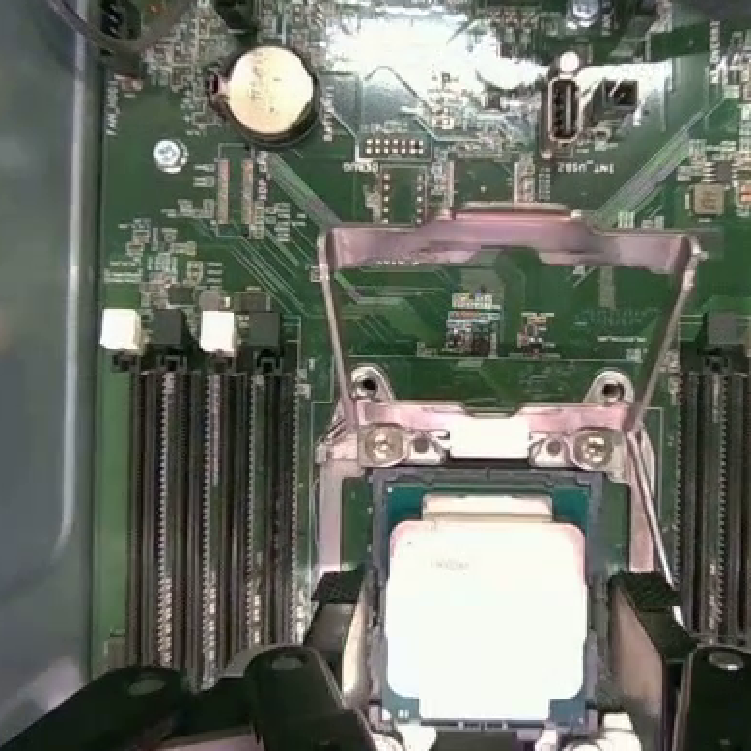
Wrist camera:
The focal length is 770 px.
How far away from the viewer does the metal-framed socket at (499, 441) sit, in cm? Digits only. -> 17.0
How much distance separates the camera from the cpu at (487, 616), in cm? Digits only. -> 15.6
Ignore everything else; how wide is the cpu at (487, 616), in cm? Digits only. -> 4.3
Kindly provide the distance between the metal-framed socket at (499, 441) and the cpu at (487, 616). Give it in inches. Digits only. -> 1.4
